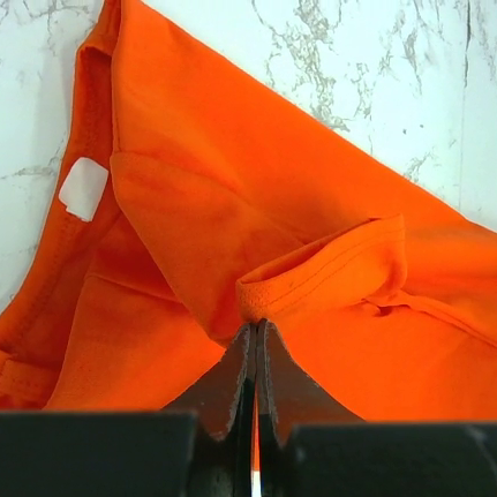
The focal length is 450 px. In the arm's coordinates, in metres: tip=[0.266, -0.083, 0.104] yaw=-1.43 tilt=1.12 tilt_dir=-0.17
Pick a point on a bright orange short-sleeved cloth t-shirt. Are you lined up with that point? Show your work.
Bright orange short-sleeved cloth t-shirt: pixel (240, 213)
Spot straight below the gripper: (170, 338)
Error right in the picture ≈ 0.028 m
Error up in the picture ≈ 0.061 m
Picture right, in the arm's axes = (cos(yaw), sin(yaw)) = (cos(-1.43), sin(-1.43)) = (0.140, -0.990)
Picture up, in the arm's axes = (-sin(yaw), cos(yaw)) = (0.990, 0.140)
Move = error right × picture right + error up × picture up = 0.028 × (0.140, -0.990) + 0.061 × (0.990, 0.140) = (0.064, -0.019) m
New position = tip + move = (0.266, -0.083) + (0.064, -0.019) = (0.330, -0.102) m
Length of the move = √(0.064² + (-0.019)²) = 0.067 m
Lined up (within 0.02 m)? 0.067 ≥ 0.02, so no
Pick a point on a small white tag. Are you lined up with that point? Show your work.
Small white tag: pixel (82, 189)
Spot straight below the gripper: (170, 338)
Error right in the picture ≈ -0.043 m
Error up in the picture ≈ 0.068 m
Picture right, in the arm's axes = (cos(yaw), sin(yaw)) = (cos(-1.43), sin(-1.43)) = (0.140, -0.990)
Picture up, in the arm's axes = (-sin(yaw), cos(yaw)) = (0.990, 0.140)
Move = error right × picture right + error up × picture up = -0.043 × (0.140, -0.990) + 0.068 × (0.990, 0.140) = (0.061, 0.052) m
New position = tip + move = (0.266, -0.083) + (0.061, 0.052) = (0.327, -0.031) m
Length of the move = √(0.061² + 0.052²) = 0.080 m
Lined up (within 0.02 m)? 0.080 ≥ 0.02, so no
